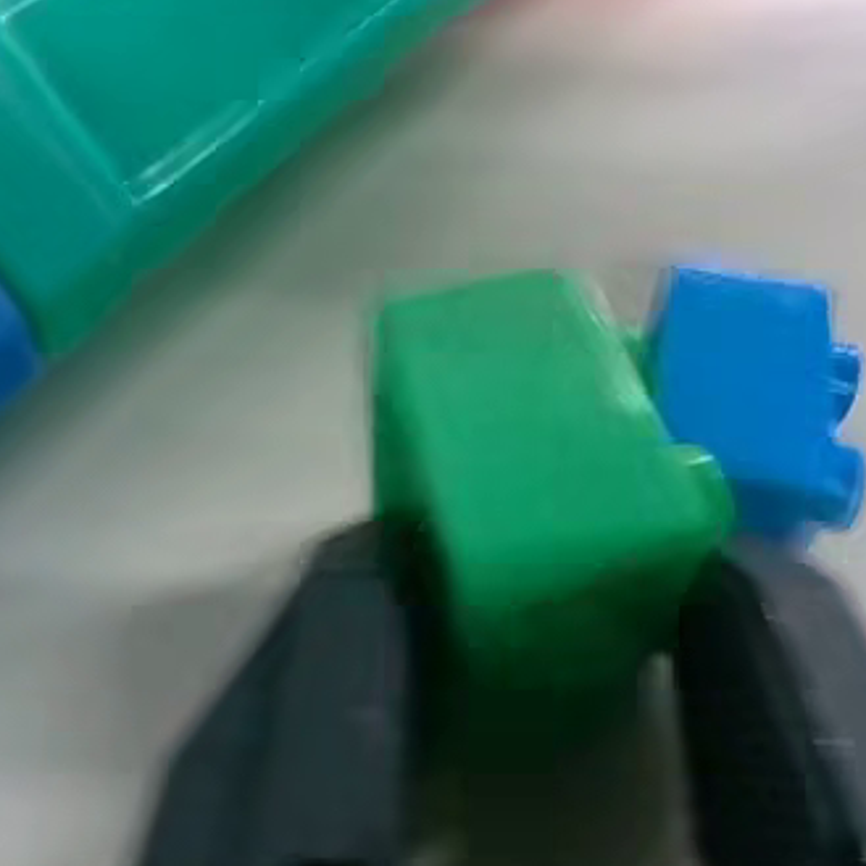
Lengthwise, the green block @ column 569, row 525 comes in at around 0.042 m.
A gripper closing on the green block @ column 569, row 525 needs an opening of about 0.024 m.
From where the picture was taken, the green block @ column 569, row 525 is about 0.077 m away.
